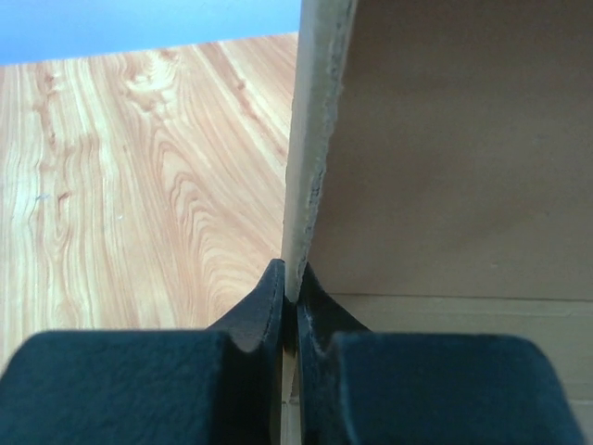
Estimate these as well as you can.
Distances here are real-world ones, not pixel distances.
A straight line from the point at column 204, row 172 to the point at column 16, row 187 would be 13 cm long.
The real-world distance between the point at column 33, row 74 and the point at column 153, row 190 is approximately 22 cm.
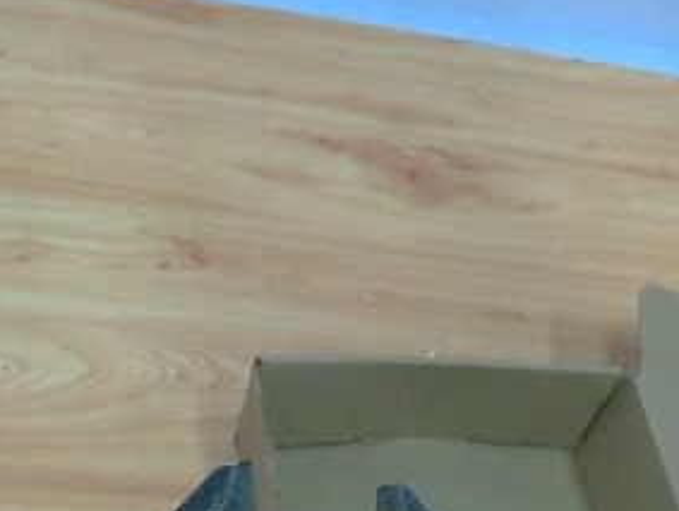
A straight line from the point at column 401, row 253 to the point at column 358, row 233 would be 3 cm long.
The real-world distance between the point at column 334, row 157 and the point at column 195, row 404 is approximately 21 cm.
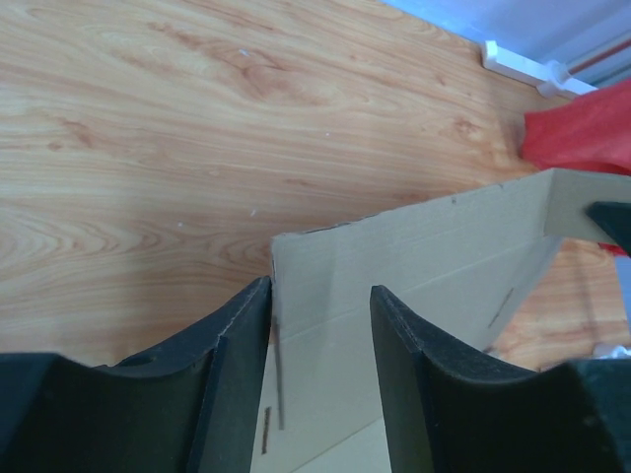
A straight line from the point at column 21, row 51 to the point at column 565, row 29 would be 71 cm long.
The real-world distance between the point at column 449, row 84 and the point at column 109, row 261 is approximately 48 cm.
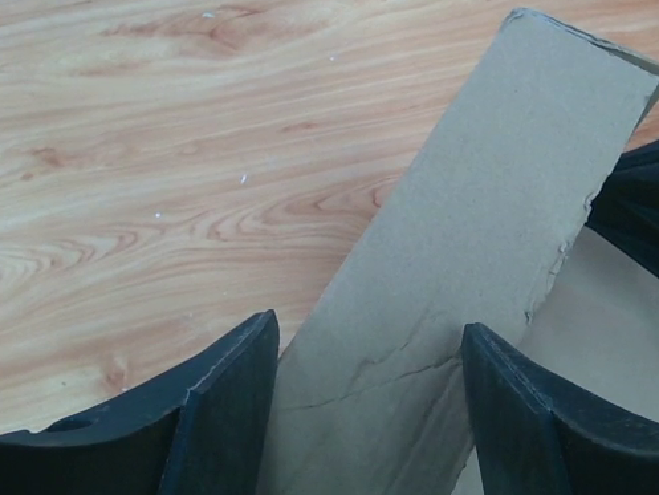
A straight line from the point at column 610, row 130 to the point at column 645, row 113 would be 2 cm long.
The real-world distance between the point at column 285, row 305 and the point at column 423, row 39 is approximately 25 cm.
